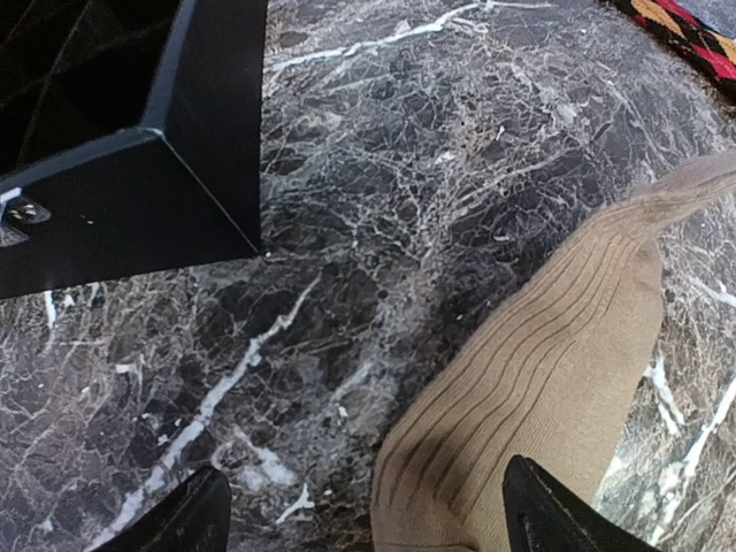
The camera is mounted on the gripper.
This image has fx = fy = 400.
Question: Estimate the true distance between the point at (190, 383) and the point at (631, 439).
Answer: ~6.5 in.

Question: how much deeper in the frame is the point at (327, 415) than the point at (146, 179)
Answer: ~1.5 in.

Question: How far back from the lens is the point at (672, 432)?
Answer: ~4.4 in.

Question: Report the depth value at the point at (190, 383).
Answer: ~5.3 in.

